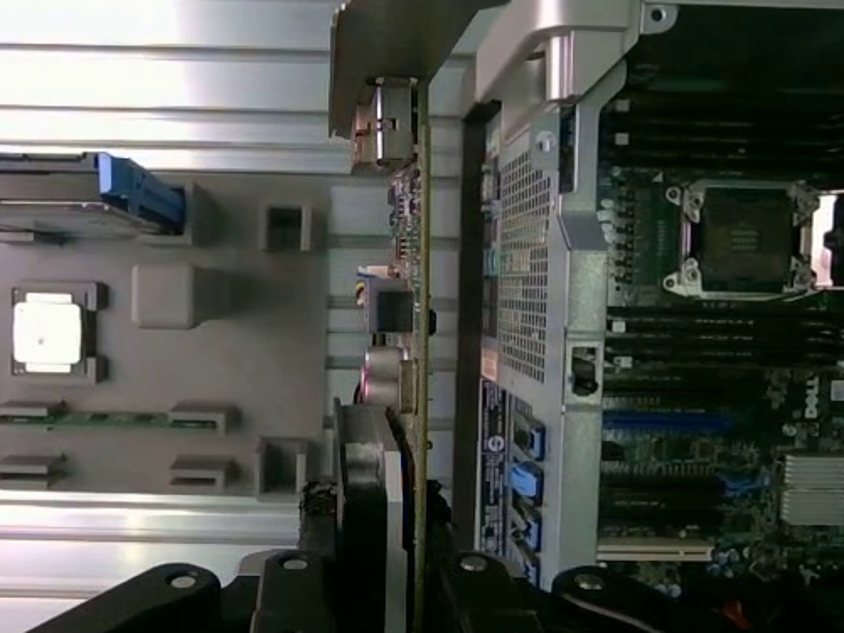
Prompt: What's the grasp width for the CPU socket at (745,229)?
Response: It measures about 8.3 centimetres.

